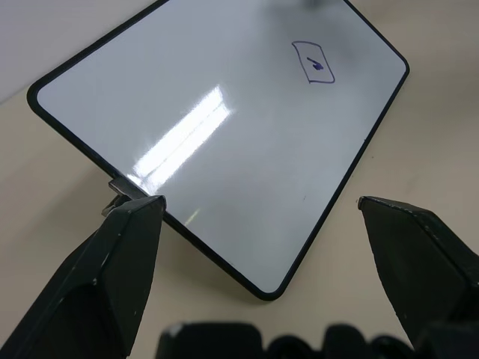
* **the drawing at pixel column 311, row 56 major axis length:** 4 centimeters.
